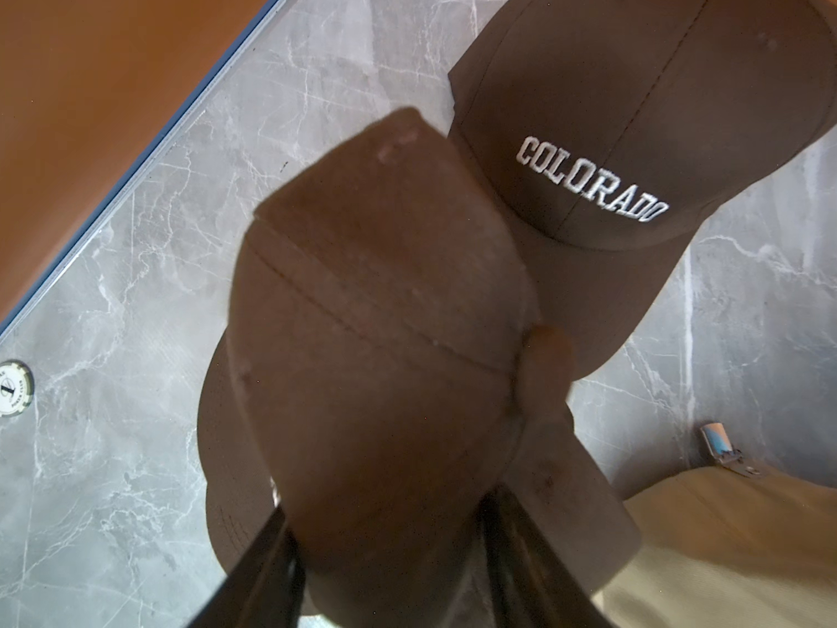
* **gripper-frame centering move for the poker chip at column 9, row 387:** left 30.3cm, down 10.6cm
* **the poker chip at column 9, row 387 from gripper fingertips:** 36.0cm
